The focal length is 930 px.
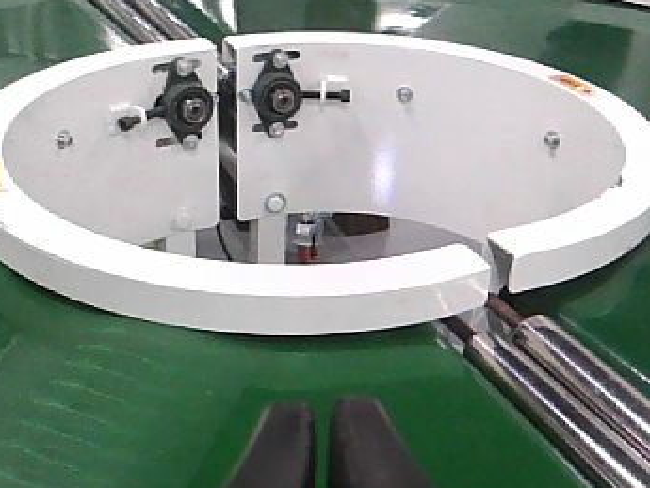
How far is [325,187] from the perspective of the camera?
3.853 feet

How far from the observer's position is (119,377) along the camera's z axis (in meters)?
0.581

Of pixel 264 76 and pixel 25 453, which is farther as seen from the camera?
pixel 264 76

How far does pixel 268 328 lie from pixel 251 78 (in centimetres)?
53.6

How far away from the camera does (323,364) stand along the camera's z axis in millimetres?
601

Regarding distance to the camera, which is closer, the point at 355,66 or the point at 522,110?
the point at 522,110

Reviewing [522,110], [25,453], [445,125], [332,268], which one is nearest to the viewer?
[25,453]

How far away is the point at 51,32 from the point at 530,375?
84.7 centimetres

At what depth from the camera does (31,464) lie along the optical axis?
51.3 centimetres

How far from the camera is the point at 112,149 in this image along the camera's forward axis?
39.43 inches

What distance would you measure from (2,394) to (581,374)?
0.364 meters

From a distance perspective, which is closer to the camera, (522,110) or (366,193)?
(522,110)

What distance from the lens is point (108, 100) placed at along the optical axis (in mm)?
986

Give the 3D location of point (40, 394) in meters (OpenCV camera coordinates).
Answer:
(-0.172, 0.091, 0.564)

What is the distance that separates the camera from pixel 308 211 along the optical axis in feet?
3.919

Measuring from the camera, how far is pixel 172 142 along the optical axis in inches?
41.92

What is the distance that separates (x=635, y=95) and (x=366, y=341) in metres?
0.633

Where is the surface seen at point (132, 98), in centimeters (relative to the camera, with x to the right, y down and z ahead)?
(-20.9, -15.8, 101.2)

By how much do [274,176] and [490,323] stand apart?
0.546 meters

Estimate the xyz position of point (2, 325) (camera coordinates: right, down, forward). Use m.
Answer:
(-0.216, 0.055, 0.626)

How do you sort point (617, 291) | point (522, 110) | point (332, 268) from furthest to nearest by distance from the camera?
point (522, 110)
point (617, 291)
point (332, 268)

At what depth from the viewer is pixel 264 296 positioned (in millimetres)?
603

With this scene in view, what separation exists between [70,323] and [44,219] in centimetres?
9.2
